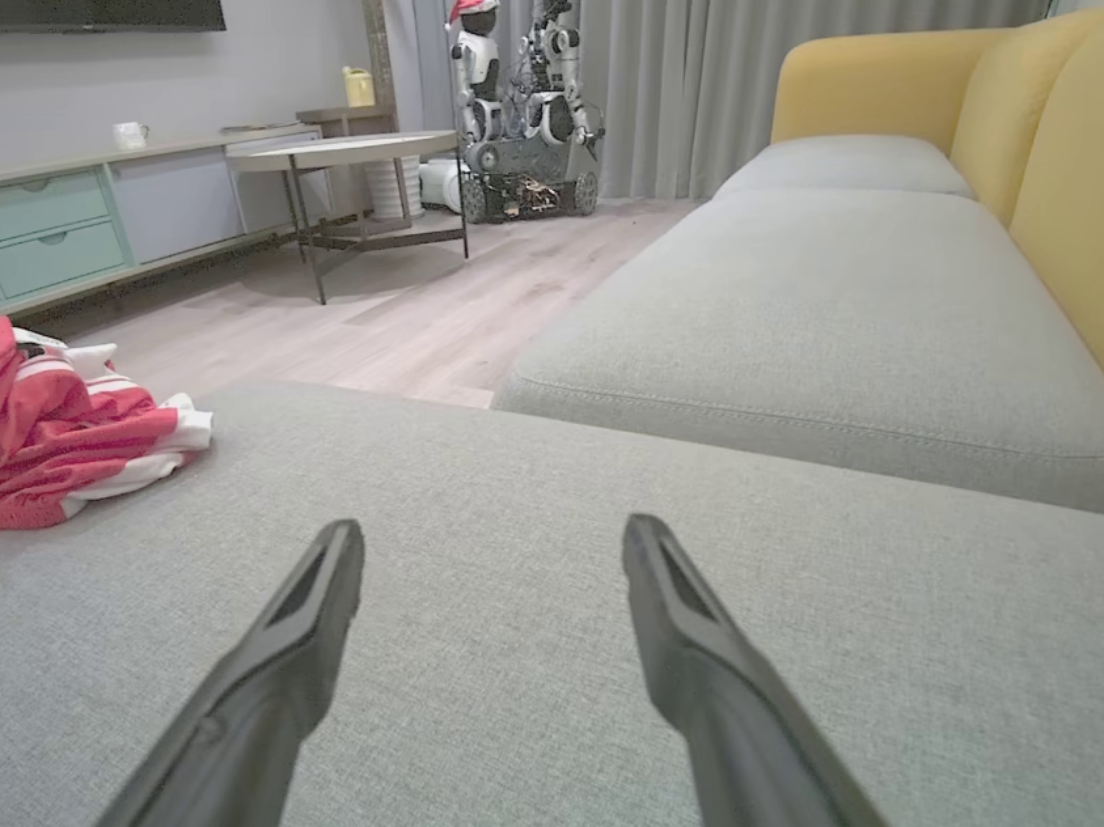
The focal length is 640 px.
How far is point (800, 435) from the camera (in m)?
0.537
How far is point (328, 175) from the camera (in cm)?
296.7
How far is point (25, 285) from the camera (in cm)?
189.2
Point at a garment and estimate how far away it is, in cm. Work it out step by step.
Pixel: (26, 436)
Endpoints: (21, 330), (33, 528)
Apparent size = sqrt((33 - 21)^2 + (528 - 330)^2) = 198 px
Real size: about 13.1 cm
Depth = focal length * real size / apparent size = 640 * 13.1 / 198 = 42.3 cm
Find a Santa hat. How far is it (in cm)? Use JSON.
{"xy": [474, 0], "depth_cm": 326.0}
